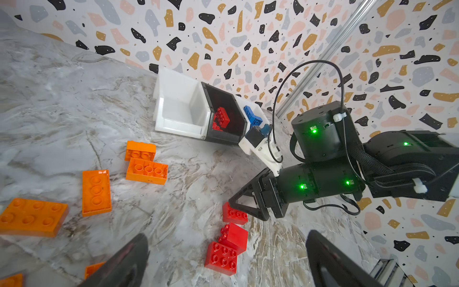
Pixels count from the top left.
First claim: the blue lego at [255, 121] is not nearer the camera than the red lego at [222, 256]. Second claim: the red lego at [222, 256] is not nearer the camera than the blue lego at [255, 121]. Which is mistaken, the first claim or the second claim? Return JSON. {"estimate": "the second claim"}
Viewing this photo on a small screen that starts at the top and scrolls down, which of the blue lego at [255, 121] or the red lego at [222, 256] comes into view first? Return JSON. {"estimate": "the blue lego"}
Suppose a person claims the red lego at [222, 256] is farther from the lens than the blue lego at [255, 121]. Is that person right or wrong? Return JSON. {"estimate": "wrong"}
